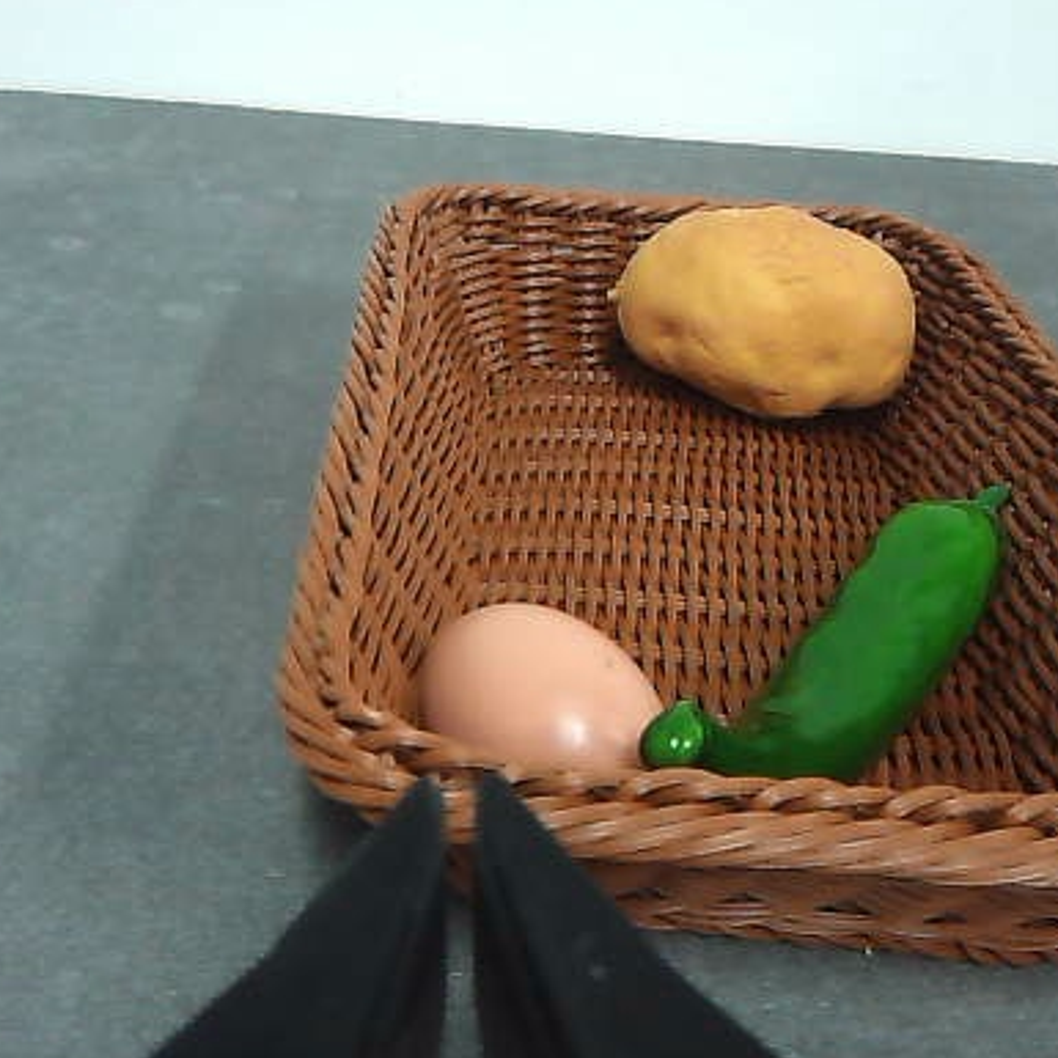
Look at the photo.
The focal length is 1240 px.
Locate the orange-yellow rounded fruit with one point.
(762, 306)
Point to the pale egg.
(537, 688)
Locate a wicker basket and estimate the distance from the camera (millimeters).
(388, 402), 307 millimetres
